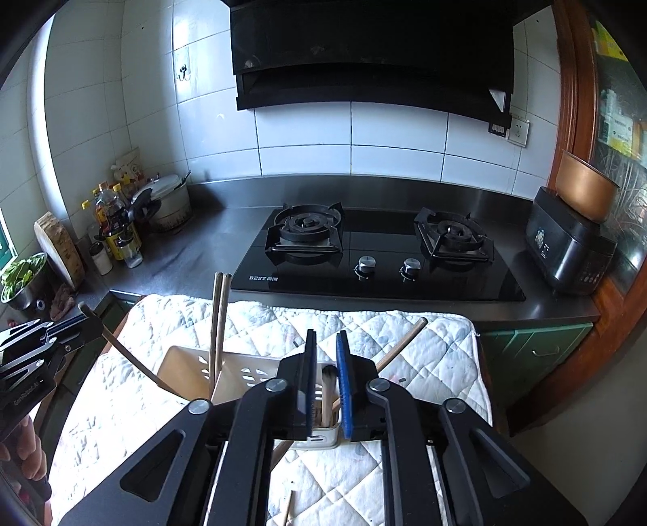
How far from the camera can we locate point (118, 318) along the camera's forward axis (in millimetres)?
612

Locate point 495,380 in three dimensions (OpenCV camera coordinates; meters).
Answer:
(0.547, 0.333, 0.599)

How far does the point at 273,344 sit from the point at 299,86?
725 millimetres

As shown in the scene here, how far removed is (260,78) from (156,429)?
36.75 inches

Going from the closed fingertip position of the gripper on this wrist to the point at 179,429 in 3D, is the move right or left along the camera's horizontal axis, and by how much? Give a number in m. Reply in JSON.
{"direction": "left", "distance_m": 0.042}

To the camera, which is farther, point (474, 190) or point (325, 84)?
point (474, 190)

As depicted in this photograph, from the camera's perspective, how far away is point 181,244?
75.1 centimetres

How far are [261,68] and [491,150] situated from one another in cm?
83.6

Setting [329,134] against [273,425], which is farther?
[329,134]

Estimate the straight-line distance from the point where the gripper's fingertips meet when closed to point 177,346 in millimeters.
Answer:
207

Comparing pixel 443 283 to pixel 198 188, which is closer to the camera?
pixel 443 283

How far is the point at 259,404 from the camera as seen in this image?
0.07 meters

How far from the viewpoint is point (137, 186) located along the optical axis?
0.82 metres

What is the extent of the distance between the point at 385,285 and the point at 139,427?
58.1 centimetres

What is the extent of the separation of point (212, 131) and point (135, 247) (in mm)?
512

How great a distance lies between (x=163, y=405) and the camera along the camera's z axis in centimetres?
31.2

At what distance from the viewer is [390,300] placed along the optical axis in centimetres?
52.4

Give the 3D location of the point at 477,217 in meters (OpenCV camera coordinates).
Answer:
(0.609, -0.228, 0.823)

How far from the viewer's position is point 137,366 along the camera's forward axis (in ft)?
0.58

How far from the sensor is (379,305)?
0.52 m

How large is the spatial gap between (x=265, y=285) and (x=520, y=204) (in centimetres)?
100.6

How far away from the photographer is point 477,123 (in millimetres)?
626

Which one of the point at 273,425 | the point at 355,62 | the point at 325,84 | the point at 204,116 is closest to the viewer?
the point at 273,425

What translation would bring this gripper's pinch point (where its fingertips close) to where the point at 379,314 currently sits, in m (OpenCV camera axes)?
(0.107, 0.038, 0.336)

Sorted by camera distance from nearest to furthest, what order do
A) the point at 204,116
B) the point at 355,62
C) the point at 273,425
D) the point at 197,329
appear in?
the point at 273,425, the point at 197,329, the point at 355,62, the point at 204,116

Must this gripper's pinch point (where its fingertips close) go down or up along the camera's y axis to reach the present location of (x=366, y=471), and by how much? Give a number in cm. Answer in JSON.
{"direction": "down", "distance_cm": 21.9}

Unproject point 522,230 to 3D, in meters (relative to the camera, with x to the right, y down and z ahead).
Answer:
(0.817, -0.186, 0.765)
